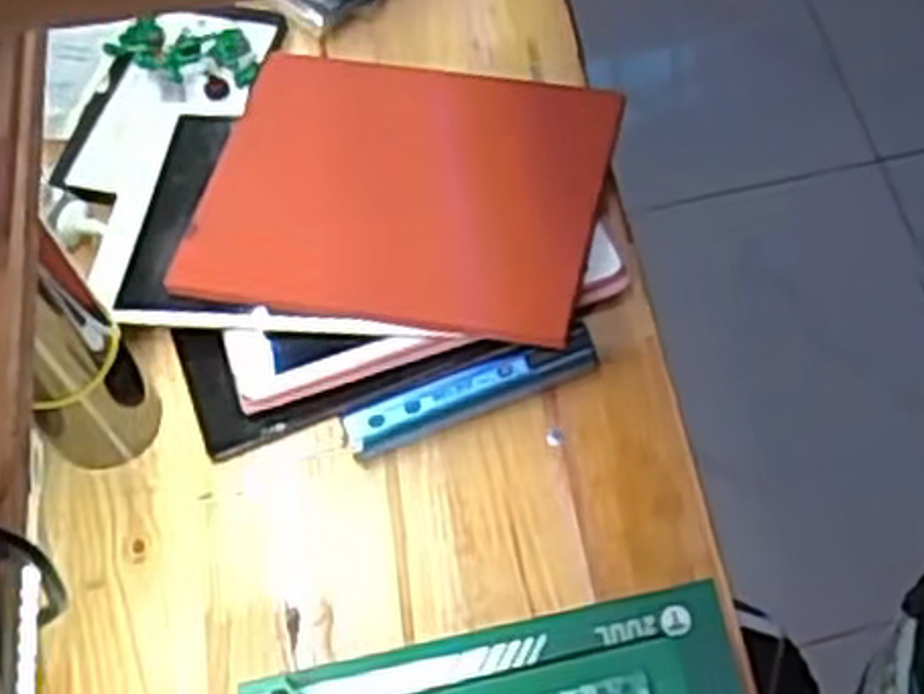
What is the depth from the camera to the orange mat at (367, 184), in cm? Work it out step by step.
Edge pixels: (211, 175), (598, 221)
True span across the line of sight ~ 24.8 cm
Span in pixels = sqrt((598 - 211)**2 + (221 - 175)**2) = 390 px
Focal length ~ 1320 px
Distance = focal length * true span / span in pixels = 1320 * 24.8 / 390 = 83.9 cm
